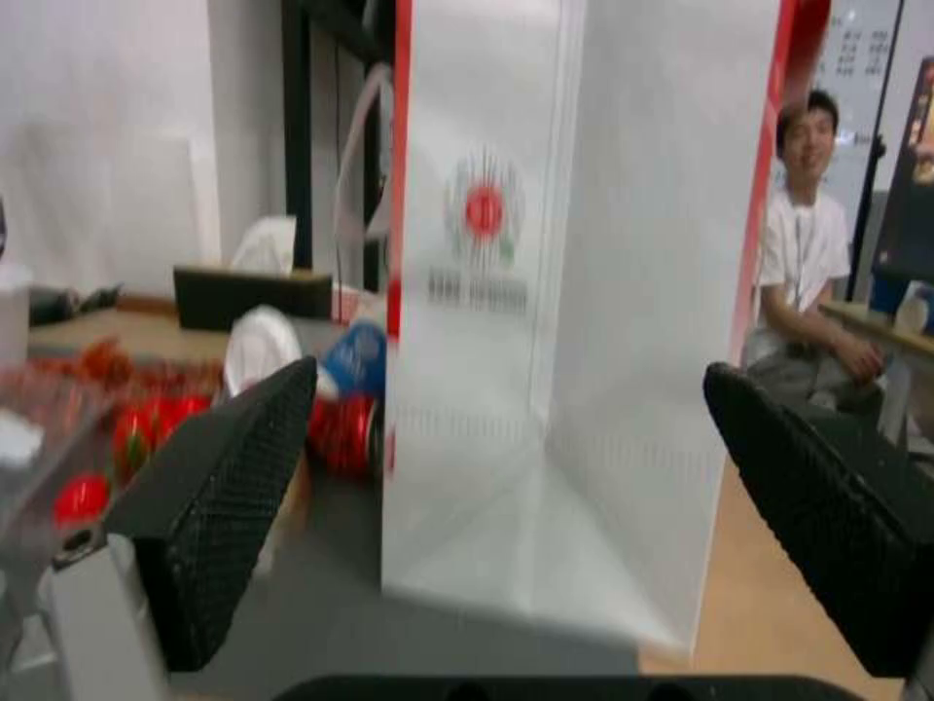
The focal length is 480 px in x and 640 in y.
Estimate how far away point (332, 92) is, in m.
1.04
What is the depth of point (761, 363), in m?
1.70
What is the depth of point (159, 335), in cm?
69.9
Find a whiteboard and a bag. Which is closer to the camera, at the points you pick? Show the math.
Whiteboard: pixel (857, 45), depth ≈ 210.5 cm
Bag: pixel (579, 139), depth ≈ 24.2 cm
Comparison: 24.2 < 210.5
Closer: bag
